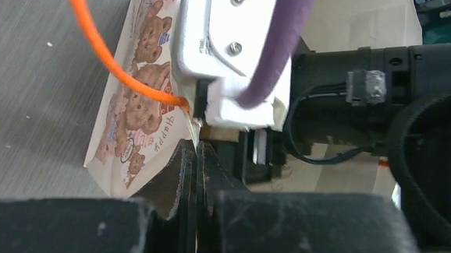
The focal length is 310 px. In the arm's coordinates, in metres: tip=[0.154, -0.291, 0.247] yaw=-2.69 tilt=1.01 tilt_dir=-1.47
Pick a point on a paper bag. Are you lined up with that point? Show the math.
Paper bag: at (363, 8)
Going straight down, the gripper lands at: (139, 137)
Gap right in the picture ≈ 0.157 m
Gap up in the picture ≈ 0.102 m
Picture right, in the arm's axes = (cos(yaw), sin(yaw)) = (cos(-2.69), sin(-2.69)) = (-0.900, -0.436)
Picture up, in the arm's axes = (-sin(yaw), cos(yaw)) = (0.436, -0.900)
Move = gap right · picture right + gap up · picture up = 0.157 · (-0.900, -0.436) + 0.102 · (0.436, -0.900) = (-0.097, -0.160) m
New position = tip + move = (0.154, -0.291) + (-0.097, -0.160) = (0.057, -0.451) m
Length of the move = √((-0.097)² + (-0.160)²) = 0.187 m
Lined up (within 0.02 m)? 0.187 ≥ 0.02, so no
